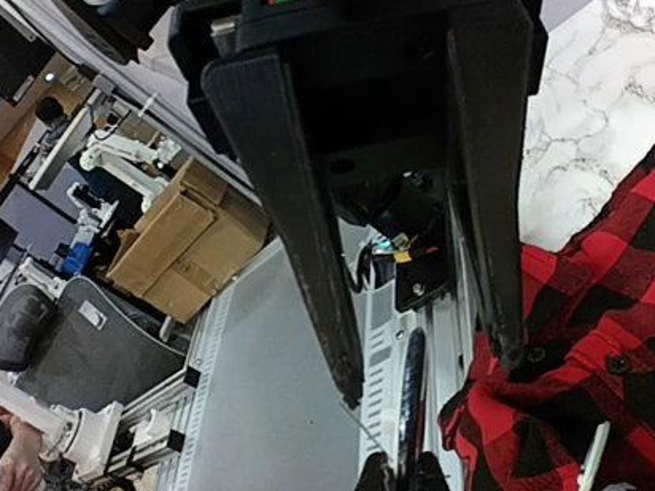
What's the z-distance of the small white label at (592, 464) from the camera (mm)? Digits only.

201

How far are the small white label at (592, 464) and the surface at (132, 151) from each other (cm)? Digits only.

128.0

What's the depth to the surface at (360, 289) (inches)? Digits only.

23.5

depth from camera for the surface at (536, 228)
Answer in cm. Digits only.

42.0

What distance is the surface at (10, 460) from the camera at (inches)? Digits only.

31.1

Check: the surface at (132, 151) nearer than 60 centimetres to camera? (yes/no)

no

